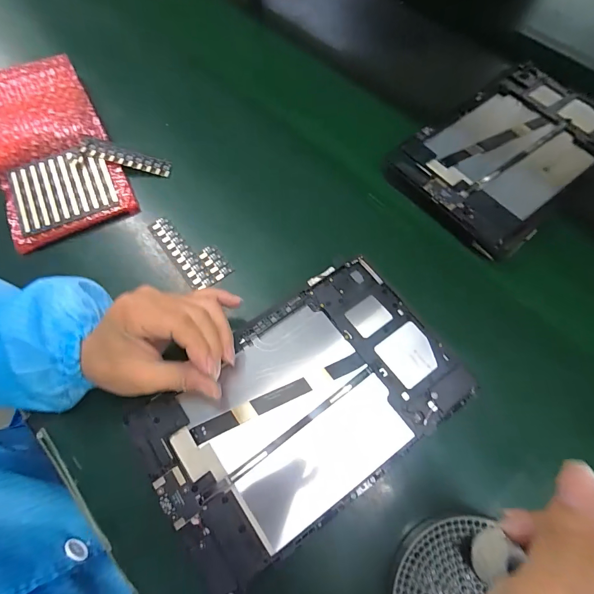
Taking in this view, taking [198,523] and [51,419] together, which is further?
[51,419]

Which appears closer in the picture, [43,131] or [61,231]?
[61,231]

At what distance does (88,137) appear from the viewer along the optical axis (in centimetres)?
41.1

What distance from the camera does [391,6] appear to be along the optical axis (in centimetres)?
57.2

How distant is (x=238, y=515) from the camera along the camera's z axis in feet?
0.779

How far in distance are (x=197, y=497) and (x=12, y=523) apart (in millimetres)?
134

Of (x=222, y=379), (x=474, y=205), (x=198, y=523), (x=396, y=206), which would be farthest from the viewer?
(x=396, y=206)

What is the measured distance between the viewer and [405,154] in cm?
38.3

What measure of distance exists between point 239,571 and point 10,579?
5.58 inches

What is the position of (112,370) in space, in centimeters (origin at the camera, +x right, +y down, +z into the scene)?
(-12.5, 5.1, 24.0)

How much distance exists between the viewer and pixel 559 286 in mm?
339

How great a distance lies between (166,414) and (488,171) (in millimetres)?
379

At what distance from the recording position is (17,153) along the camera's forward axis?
0.391 metres

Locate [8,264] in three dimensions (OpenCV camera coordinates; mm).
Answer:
(-287, -31, 357)

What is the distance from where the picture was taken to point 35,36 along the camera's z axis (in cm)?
60.6

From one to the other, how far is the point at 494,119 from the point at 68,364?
47.5cm

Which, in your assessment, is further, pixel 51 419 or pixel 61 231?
pixel 61 231

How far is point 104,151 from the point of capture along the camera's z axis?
1.293 ft

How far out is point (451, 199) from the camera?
350 mm

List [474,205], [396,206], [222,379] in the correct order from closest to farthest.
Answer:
1. [222,379]
2. [474,205]
3. [396,206]

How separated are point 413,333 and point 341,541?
0.170 metres

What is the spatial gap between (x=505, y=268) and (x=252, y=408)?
10.81 inches

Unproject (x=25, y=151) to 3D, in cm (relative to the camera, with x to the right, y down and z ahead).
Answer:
(-29.2, -15.5, 39.3)
